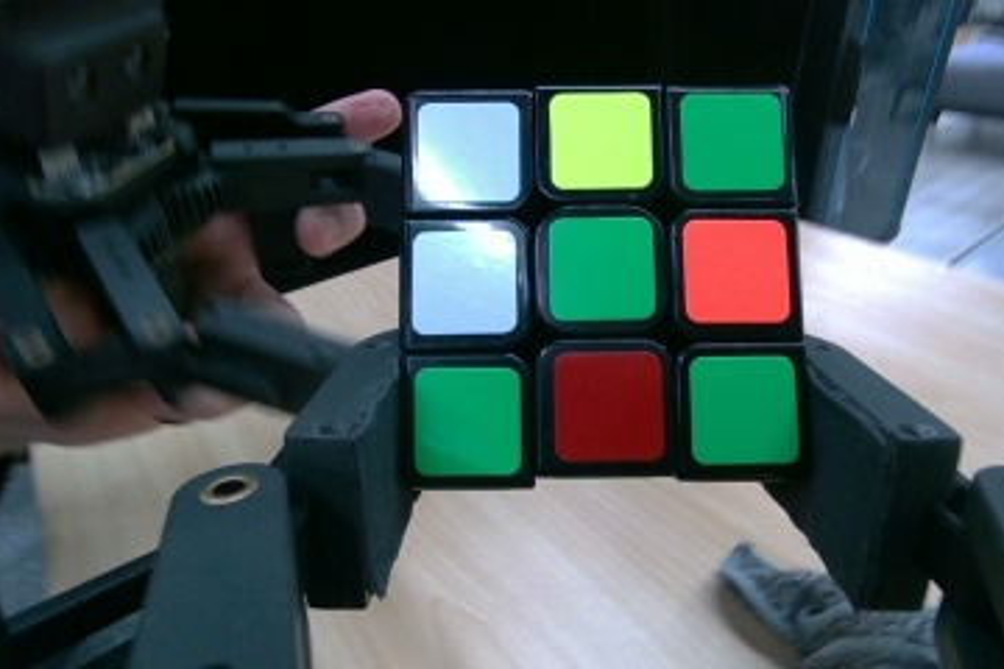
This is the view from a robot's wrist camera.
Moving the grey fluffy cloth located at (840, 636) over to the multicoloured plastic puzzle cube located at (603, 305) requires a horizontal shift in the frame to the left.
toward the multicoloured plastic puzzle cube located at (603, 305), the camera-relative depth direction for the grey fluffy cloth located at (840, 636): closer
Vertical direction of the grey fluffy cloth located at (840, 636) from the multicoloured plastic puzzle cube located at (603, 305) in the frame: down
